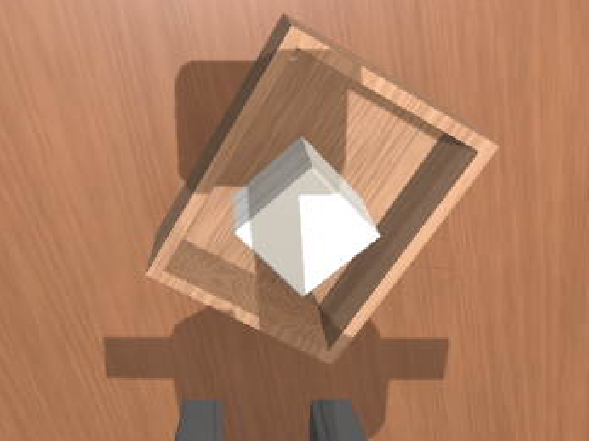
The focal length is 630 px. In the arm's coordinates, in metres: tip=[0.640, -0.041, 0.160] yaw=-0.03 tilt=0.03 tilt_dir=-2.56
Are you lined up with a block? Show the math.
Block: pixel (302, 218)
Spot straight below the gripper: (251, 218)
Offset right in the image ≈ 0.015 m
Offset up in the image ≈ 0.015 m
Image right, in the arm's axes = (cos(yaw), sin(yaw)) = (cos(-0.03), sin(-0.03)) = (1.000, -0.030)
Image up, in the arm's axes = (-sin(yaw), cos(yaw)) = (0.030, 1.000)
Move = offset right * image right + offset up * image up = 0.015 * (1.000, -0.030) + 0.015 * (0.030, 1.000) = (0.015, 0.015) m
Target = tip + move = (0.640, -0.041) + (0.015, 0.015) = (0.655, -0.026) m
Length of the move = sqrt(0.015^2 + 0.015^2) = 0.021 m
Lined up (within 0.02 m)? 0.021 >= 0.02, so no
